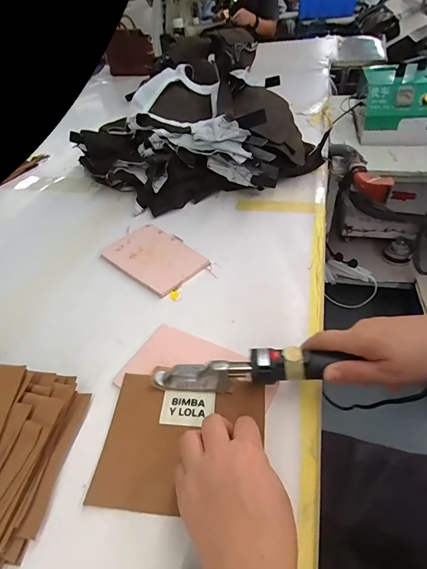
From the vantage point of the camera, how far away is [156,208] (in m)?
0.69

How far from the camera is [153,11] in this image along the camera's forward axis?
6.519 feet

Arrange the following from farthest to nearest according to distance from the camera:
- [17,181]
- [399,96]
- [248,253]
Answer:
[399,96], [17,181], [248,253]

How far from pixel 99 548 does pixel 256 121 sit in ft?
2.14

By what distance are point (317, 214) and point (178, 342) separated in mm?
375

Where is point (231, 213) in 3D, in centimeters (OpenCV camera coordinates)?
(3.7, -14.3, 66.8)

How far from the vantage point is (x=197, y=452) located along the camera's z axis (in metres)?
0.28

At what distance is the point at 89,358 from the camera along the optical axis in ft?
1.43

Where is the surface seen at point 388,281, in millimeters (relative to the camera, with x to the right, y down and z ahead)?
(695, -11, 1313)

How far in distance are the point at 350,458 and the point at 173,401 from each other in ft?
1.08

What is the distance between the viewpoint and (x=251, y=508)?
233 mm

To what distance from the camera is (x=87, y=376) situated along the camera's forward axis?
414 millimetres

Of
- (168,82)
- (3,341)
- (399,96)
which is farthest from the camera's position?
(399,96)

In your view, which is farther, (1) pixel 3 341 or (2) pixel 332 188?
(2) pixel 332 188

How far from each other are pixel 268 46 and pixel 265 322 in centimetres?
167.3

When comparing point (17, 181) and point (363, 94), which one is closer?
point (17, 181)

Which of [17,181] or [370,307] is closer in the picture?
[17,181]

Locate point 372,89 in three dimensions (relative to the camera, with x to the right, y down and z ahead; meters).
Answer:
(0.541, -0.661, 1.125)

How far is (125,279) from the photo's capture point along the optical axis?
0.55 meters

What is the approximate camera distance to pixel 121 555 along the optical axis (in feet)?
0.95

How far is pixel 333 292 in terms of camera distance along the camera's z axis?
139.8 centimetres

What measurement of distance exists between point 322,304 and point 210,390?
0.21 m

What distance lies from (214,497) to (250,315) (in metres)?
0.26
